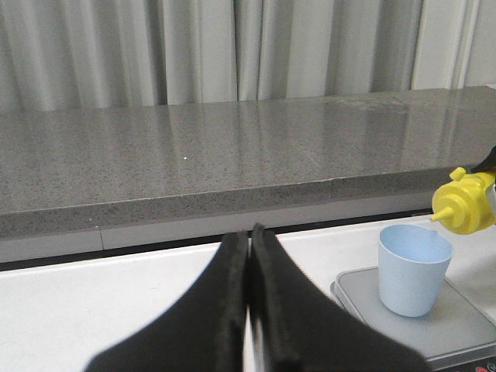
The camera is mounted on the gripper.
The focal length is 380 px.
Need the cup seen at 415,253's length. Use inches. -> 3.9
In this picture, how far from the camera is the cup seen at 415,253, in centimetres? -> 44.7
